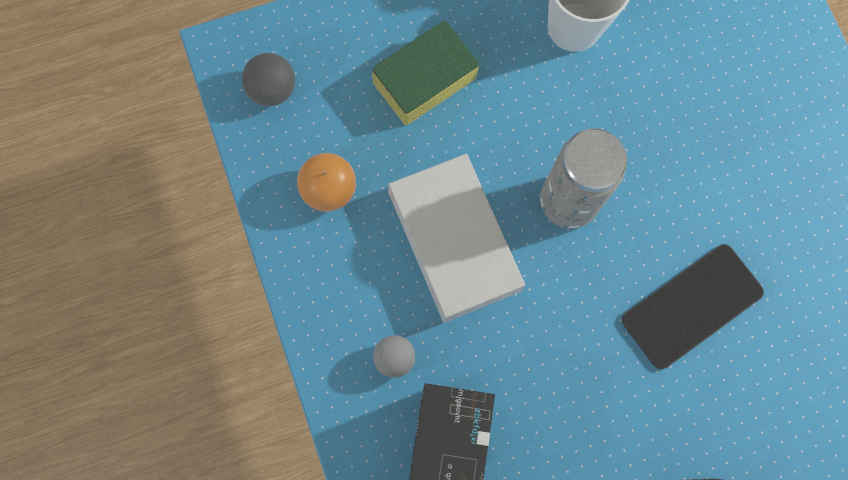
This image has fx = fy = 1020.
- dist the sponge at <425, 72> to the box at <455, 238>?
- roughly 18.4 cm
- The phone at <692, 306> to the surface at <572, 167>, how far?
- roughly 22.9 cm
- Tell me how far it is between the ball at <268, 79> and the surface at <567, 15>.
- roughly 31.7 cm
